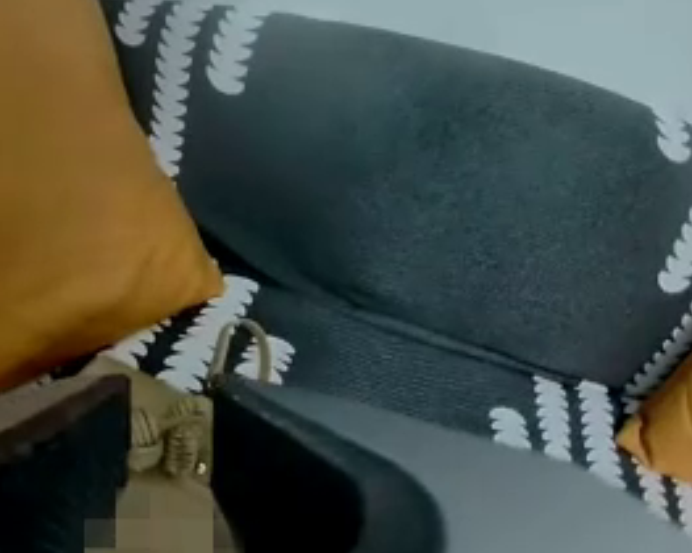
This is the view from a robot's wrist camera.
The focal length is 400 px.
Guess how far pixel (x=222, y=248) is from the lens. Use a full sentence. Pixel (x=222, y=248) appears at a camera distance of 20.6 in.
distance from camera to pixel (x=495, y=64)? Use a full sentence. As far as I can tell, pixel (x=495, y=64) is 16.3 in from the camera.
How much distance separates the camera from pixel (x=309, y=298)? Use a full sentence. In camera coordinates, pixel (x=309, y=298) has a depth of 21.9 in.
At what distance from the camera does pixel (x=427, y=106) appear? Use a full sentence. The z-distance from the camera to pixel (x=427, y=106) is 16.6 in.
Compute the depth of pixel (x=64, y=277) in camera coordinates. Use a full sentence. The depth of pixel (x=64, y=277) is 11.9 in.
